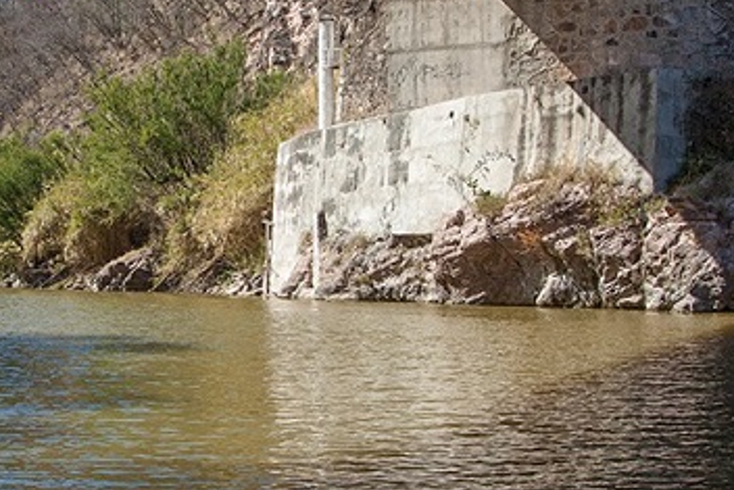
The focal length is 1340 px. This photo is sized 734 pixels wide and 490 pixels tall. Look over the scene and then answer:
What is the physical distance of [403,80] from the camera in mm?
25209

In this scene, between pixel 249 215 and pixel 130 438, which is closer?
pixel 130 438

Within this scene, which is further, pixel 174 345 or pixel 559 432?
pixel 174 345

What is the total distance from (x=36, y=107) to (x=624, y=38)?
58.1 metres

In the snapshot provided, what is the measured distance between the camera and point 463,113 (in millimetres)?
23746

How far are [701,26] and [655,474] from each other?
17.8 metres

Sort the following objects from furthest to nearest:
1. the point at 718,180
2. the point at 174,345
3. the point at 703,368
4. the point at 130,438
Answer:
the point at 718,180 → the point at 174,345 → the point at 703,368 → the point at 130,438

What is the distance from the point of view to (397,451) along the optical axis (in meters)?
7.66

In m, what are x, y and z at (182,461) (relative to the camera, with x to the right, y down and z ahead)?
(-1.00, 1.18, 7.20)

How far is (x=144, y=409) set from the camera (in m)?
9.33

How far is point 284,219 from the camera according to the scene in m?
27.8

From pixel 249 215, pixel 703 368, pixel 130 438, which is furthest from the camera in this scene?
pixel 249 215

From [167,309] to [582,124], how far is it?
7761 millimetres

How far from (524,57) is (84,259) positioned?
18.9 m

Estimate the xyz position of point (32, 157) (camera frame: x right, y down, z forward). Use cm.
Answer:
(-1174, -309, 4613)

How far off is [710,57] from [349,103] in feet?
41.9

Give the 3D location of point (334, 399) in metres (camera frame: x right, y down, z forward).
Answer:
(-0.24, 1.15, 10.04)

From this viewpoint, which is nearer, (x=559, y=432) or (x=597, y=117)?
(x=559, y=432)

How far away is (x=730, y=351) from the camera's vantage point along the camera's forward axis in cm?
1380

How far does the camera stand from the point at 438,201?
23990 millimetres

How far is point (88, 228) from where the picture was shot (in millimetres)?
38595

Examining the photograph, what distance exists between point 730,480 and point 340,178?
1921 cm

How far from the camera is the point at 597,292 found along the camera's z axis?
22217 mm
